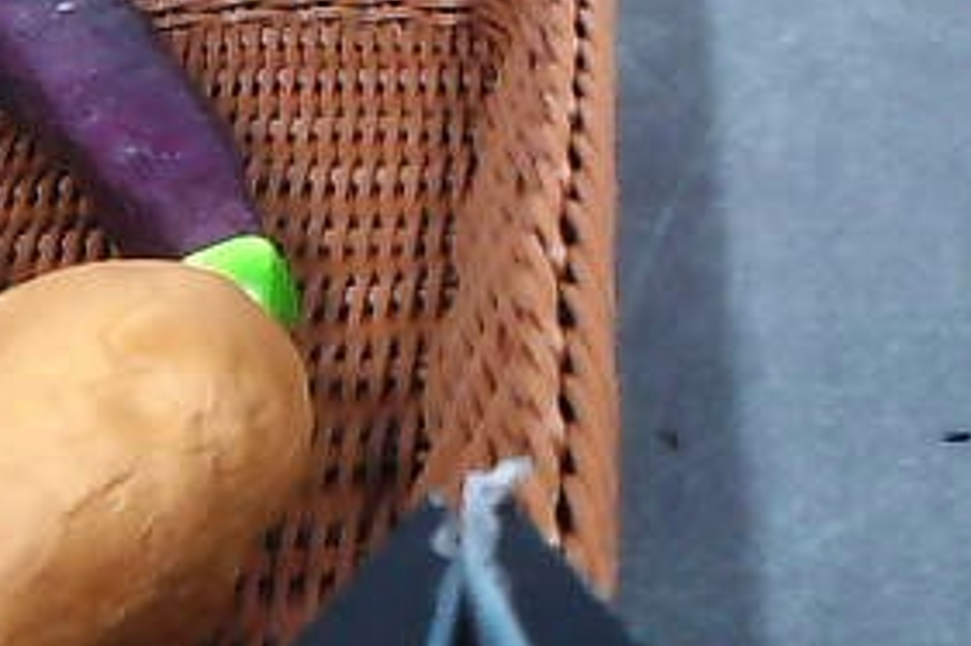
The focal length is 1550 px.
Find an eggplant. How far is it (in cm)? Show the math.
Pixel: (98, 98)
Edge pixels: (83, 177), (188, 82)
Size in pixels = √((188 - 83)² + (177 - 82)²) = 142 px
Real size ≈ 2.8 cm
Depth = focal length · real size / size in pixels = 1550 · 2.8 / 142 = 30.6 cm
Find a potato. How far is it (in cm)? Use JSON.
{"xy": [12, 495], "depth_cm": 20.6}
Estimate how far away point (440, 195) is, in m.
0.344
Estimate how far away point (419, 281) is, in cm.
32.0
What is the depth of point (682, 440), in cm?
29.3
